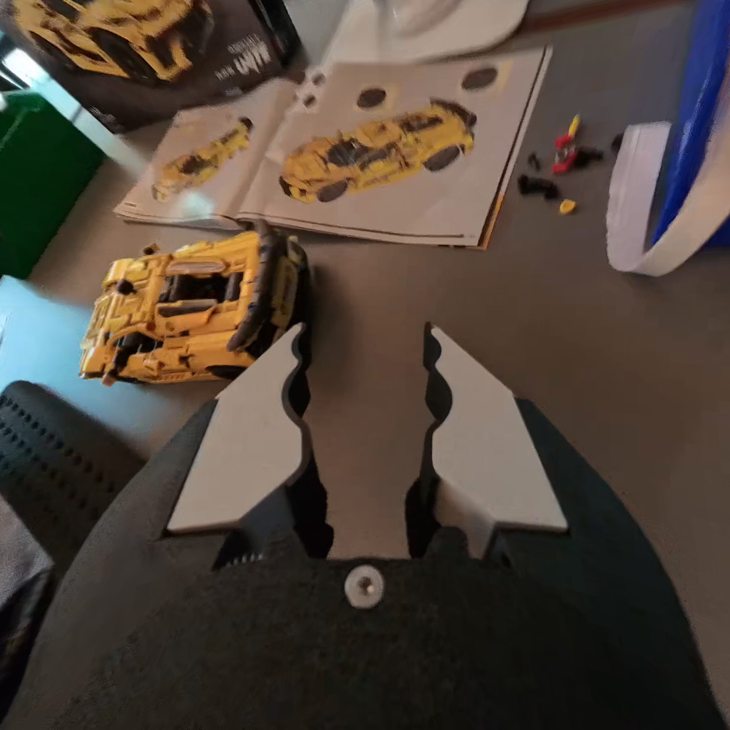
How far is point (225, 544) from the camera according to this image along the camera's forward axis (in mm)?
60

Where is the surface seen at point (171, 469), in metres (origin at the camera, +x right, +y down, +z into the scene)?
(-0.043, 0.023, 0.074)

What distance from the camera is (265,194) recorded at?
33.5cm

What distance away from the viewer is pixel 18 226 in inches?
20.84

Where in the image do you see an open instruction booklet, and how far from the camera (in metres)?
[361,162], 0.308 metres

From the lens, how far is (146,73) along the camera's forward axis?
1.531 feet

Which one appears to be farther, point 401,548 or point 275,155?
point 275,155

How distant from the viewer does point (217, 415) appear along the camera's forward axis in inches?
3.45

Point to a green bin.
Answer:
(24,174)

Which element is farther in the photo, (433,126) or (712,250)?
(433,126)

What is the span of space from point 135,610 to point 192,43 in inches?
23.87

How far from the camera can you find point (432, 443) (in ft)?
0.26

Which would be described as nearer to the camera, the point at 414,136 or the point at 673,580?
the point at 673,580

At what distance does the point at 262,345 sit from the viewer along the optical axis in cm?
24.3

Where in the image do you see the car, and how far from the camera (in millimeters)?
(192, 309), 252 millimeters

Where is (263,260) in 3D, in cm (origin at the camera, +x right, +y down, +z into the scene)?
(-7.4, -7.7, 24.0)

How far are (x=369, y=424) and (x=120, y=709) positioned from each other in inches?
7.75

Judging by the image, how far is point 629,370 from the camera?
179 millimetres

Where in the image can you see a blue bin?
(699,94)

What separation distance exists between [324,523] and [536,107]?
35.4cm

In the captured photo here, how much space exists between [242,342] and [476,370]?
174 millimetres
